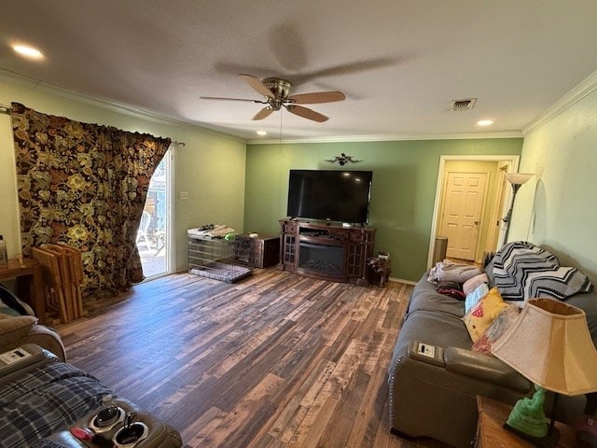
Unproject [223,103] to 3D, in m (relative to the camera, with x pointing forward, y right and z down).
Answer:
(3.12, -0.83, -1.33)

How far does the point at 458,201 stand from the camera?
610cm

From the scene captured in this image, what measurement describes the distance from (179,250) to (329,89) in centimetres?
340

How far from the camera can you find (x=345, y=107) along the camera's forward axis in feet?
10.1

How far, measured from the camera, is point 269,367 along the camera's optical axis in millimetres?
2311

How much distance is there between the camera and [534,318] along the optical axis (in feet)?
3.50

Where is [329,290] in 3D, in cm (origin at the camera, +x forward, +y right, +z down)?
(416, 46, 98)

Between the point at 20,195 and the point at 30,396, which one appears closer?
the point at 30,396

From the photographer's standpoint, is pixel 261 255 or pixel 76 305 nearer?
pixel 76 305

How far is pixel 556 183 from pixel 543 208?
1.06 ft

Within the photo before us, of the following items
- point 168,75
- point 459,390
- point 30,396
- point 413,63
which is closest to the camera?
point 30,396

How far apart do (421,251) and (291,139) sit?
2.98 meters

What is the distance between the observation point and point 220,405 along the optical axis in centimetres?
189

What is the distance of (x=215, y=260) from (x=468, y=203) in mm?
5289

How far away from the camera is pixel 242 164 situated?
5.74 m

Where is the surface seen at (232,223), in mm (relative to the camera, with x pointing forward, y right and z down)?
(5660, -1315, -9)

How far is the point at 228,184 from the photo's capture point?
538cm

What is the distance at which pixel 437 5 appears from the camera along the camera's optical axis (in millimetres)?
1352

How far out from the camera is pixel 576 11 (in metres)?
1.36

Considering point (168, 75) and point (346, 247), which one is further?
point (346, 247)

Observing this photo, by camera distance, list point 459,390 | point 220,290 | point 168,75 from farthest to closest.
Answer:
1. point 220,290
2. point 168,75
3. point 459,390

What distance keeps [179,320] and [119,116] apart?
2.59m

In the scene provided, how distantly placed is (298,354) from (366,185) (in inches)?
110
